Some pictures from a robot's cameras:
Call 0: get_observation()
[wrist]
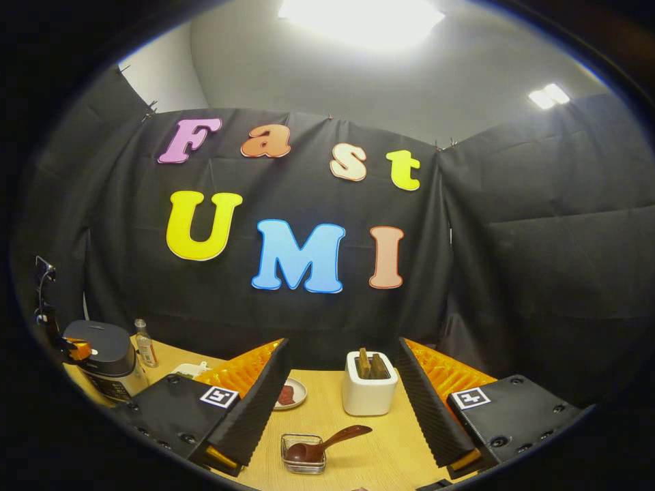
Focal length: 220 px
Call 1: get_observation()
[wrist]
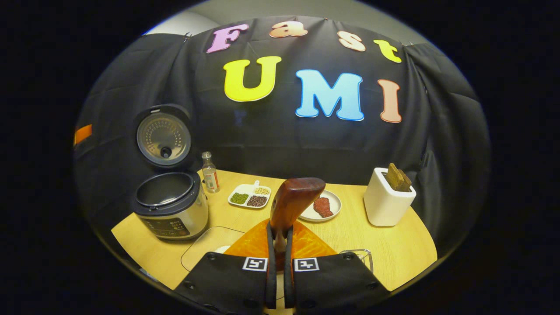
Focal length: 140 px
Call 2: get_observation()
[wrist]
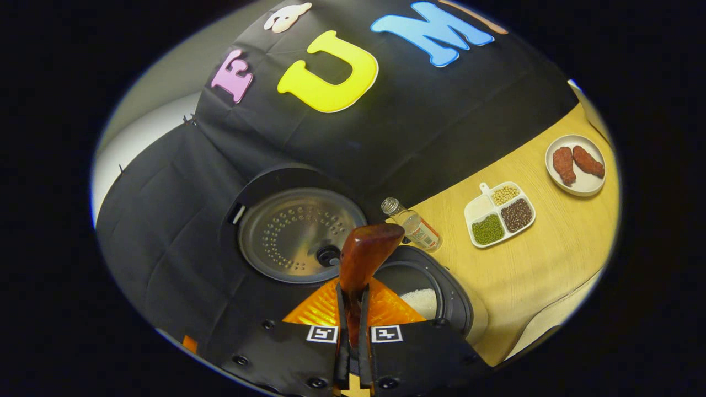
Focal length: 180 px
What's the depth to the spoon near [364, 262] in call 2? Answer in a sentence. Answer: The z-distance from the camera to the spoon near [364, 262] in call 2 is 0.096 meters.
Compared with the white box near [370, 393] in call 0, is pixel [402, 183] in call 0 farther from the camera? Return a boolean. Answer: true
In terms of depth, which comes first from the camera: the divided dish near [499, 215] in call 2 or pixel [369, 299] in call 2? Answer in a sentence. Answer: Checking the divided dish near [499, 215] in call 2 against pixel [369, 299] in call 2, the one with less depth is pixel [369, 299] in call 2.
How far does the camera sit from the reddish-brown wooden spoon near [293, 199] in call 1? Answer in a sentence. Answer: The reddish-brown wooden spoon near [293, 199] in call 1 lies at roughly 0.091 meters from the camera.
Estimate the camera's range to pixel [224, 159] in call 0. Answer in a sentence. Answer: The camera is separated from pixel [224, 159] in call 0 by 0.851 meters.
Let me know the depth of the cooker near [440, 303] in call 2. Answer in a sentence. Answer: The estimated depth of the cooker near [440, 303] in call 2 from the camera is 0.140 meters.
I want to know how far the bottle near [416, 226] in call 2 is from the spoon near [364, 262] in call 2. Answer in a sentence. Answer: The 3D distance between the bottle near [416, 226] in call 2 and the spoon near [364, 262] in call 2 comes to 0.302 meters.
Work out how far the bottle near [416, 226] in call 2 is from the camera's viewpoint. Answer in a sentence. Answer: The photo places the bottle near [416, 226] in call 2 at a depth of 0.368 meters.
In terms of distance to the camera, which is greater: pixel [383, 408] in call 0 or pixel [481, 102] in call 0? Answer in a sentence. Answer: Comparing pixel [383, 408] in call 0 with pixel [481, 102] in call 0, the object at greater depth is pixel [481, 102] in call 0.
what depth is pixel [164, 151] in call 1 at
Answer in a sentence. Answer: Relative to the camera, pixel [164, 151] in call 1 sits at a depth of 0.328 meters.
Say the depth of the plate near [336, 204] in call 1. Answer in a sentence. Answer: The camera sees the plate near [336, 204] in call 1 at a depth of 0.485 meters.
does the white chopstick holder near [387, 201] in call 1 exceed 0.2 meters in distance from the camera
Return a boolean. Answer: true
